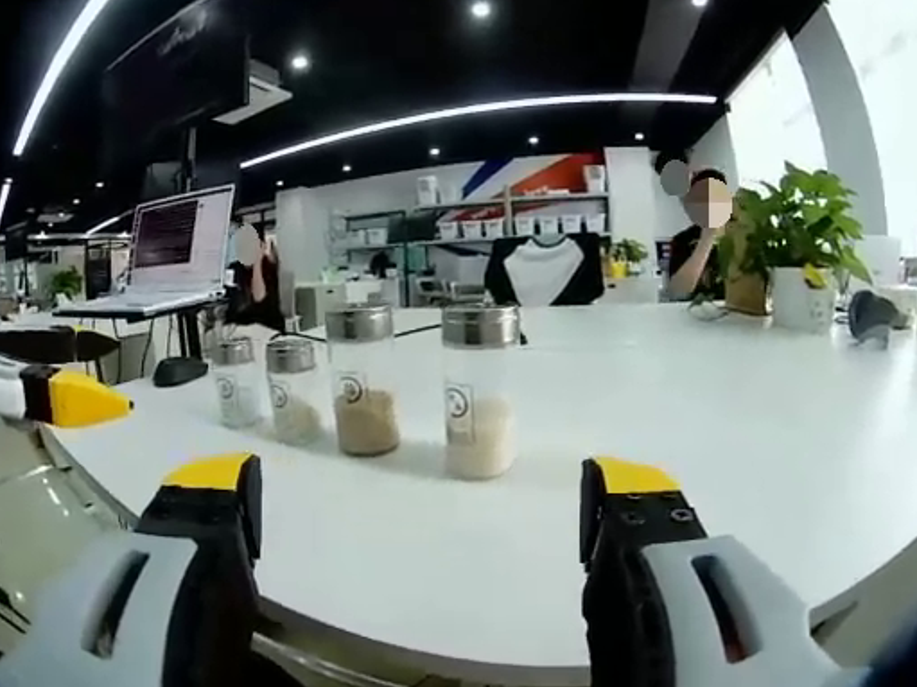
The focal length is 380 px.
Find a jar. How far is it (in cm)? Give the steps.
Location: (359, 329)
Endpoints: (332, 382), (389, 378)
Size in pixels = sqrt((389 - 332)^2 + (382 - 378)^2) = 57 px
True size: about 4.5 cm
Depth = focal length * true size / size in pixels = 380 * 4.5 / 57 = 30.0 cm
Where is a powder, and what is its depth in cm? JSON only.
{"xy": [366, 431], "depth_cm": 28.6}
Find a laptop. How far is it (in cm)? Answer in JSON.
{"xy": [180, 234], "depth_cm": 77.8}
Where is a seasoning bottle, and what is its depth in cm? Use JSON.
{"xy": [291, 365], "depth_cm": 31.1}
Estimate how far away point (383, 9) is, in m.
2.38
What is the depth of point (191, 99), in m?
0.64
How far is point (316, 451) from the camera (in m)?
0.30
